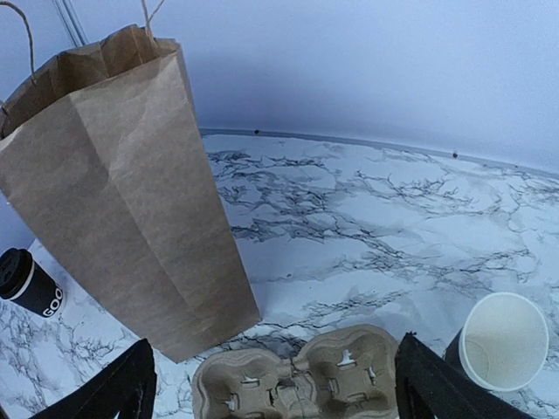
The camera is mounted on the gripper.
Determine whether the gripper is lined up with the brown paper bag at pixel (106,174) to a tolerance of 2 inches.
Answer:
No
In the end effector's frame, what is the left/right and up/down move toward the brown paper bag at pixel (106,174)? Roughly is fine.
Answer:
9 centimetres left / 4 centimetres up
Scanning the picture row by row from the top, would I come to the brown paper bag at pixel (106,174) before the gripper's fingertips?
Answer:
Yes
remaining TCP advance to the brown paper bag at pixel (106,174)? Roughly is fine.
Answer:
8 centimetres
